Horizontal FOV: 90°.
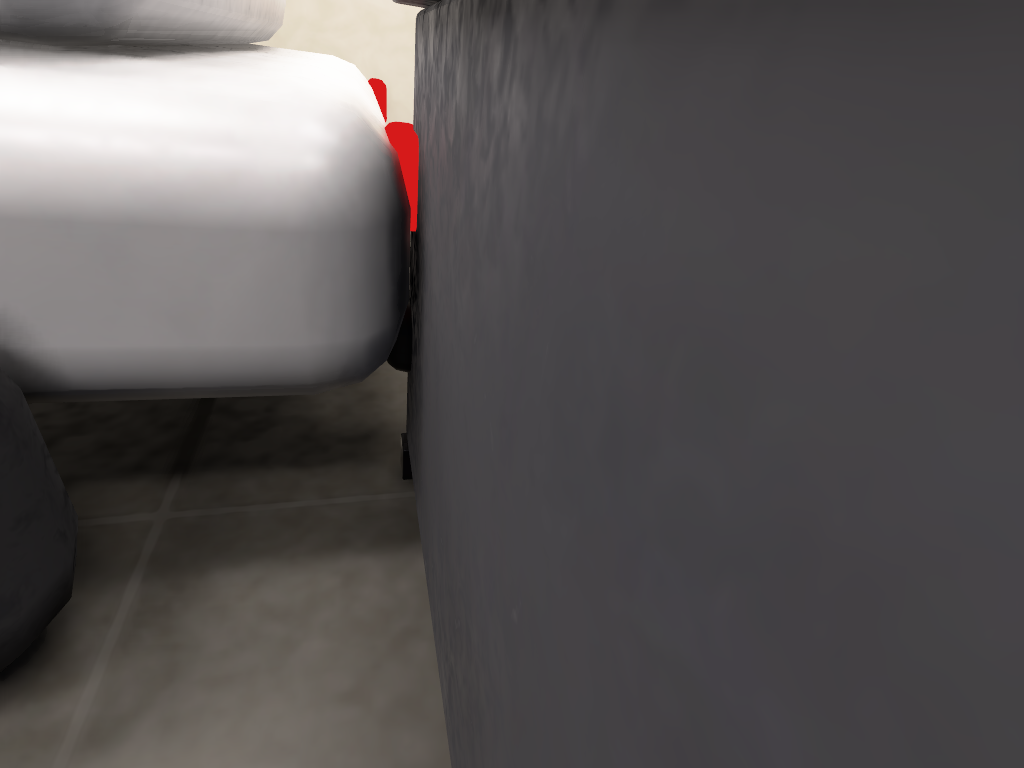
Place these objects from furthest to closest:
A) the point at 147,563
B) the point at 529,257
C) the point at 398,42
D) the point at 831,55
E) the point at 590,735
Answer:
the point at 398,42
the point at 147,563
the point at 529,257
the point at 590,735
the point at 831,55

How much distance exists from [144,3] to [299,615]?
0.815m

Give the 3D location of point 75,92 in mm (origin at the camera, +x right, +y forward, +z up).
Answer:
(-429, 504, 287)

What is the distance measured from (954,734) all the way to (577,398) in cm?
14.0

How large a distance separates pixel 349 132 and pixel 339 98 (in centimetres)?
7.8

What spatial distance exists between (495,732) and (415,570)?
0.550 metres

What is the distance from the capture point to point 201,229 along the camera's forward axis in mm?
543

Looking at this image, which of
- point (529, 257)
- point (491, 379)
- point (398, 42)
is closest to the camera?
point (529, 257)

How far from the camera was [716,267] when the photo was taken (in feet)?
0.393

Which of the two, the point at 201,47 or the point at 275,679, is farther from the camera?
the point at 201,47

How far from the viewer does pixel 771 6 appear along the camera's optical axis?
0.102 m

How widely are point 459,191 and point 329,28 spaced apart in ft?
18.805

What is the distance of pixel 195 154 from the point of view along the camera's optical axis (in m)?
0.522

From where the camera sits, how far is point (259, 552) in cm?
86.6

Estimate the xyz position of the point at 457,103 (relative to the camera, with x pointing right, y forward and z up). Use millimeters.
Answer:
(-45, 420, 230)

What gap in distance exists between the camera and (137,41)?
0.722 metres

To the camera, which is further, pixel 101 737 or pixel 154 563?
pixel 154 563

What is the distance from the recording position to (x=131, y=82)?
524mm

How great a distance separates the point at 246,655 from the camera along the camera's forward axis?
0.721m

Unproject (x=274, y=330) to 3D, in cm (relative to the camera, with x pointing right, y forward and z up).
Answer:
(-28.8, 62.2, 6.5)

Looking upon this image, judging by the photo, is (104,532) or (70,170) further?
(104,532)

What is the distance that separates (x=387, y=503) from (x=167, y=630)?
382 mm

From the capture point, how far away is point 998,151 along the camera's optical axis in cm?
6.7
